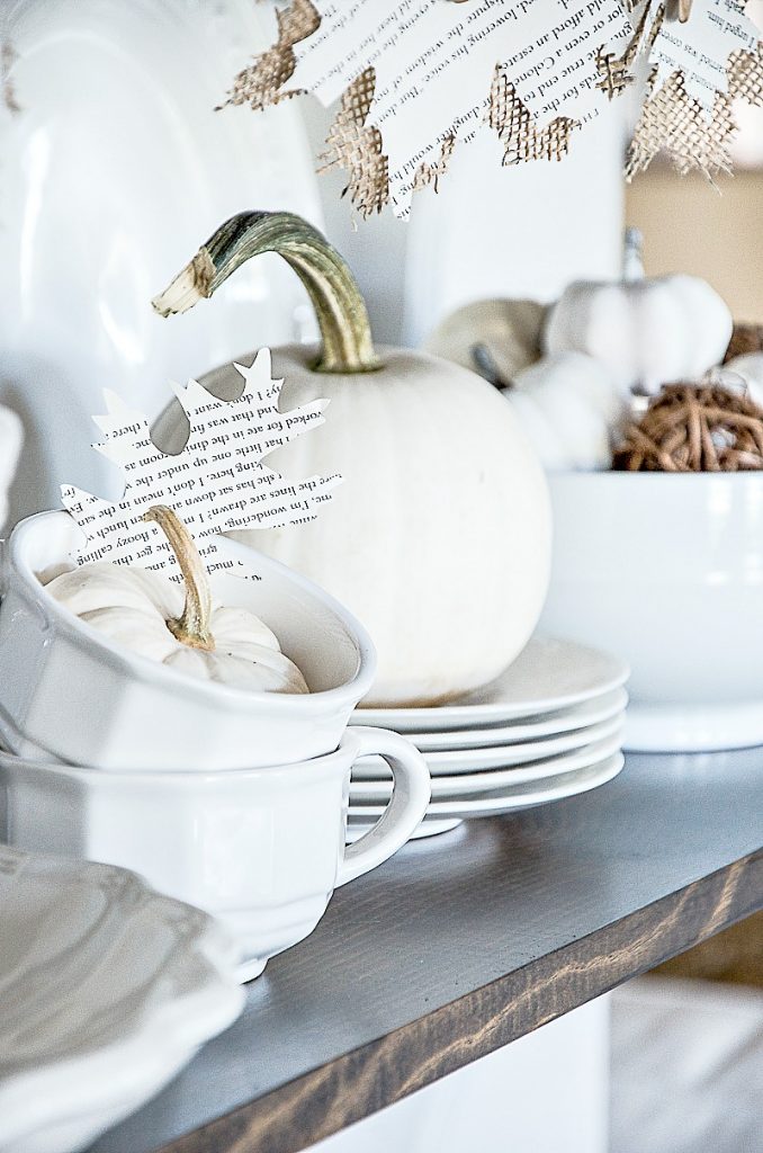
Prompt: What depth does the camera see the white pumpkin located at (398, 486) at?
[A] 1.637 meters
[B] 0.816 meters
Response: B

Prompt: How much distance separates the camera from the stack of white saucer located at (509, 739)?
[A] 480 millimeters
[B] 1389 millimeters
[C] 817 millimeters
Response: C

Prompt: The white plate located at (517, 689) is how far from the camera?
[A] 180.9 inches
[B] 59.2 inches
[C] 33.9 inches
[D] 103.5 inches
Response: C

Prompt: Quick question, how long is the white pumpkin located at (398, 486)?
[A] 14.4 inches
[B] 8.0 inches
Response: B

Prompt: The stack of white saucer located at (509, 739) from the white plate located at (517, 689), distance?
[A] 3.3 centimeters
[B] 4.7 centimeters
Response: B

